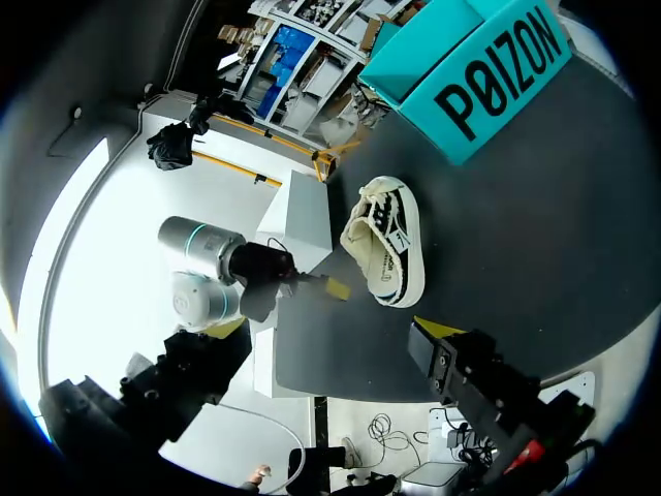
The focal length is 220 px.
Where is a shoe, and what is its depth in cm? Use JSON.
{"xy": [386, 243], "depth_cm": 30.4}
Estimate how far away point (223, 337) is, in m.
0.084
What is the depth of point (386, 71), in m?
0.382
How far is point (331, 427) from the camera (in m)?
1.355
